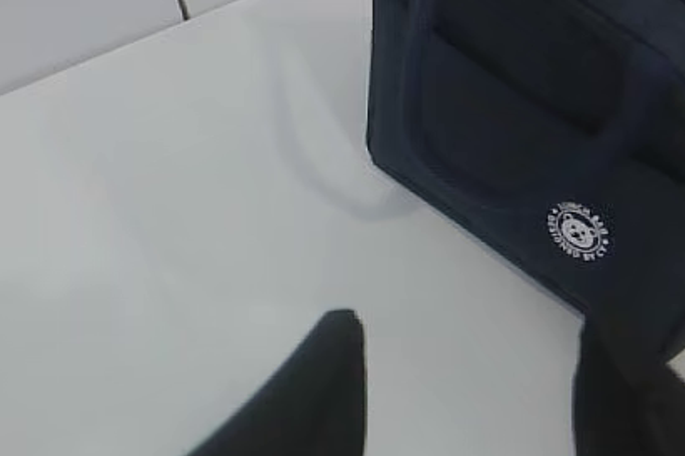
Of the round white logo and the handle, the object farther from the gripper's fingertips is the round white logo.
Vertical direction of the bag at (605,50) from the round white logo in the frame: up
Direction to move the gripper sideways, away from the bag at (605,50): left.
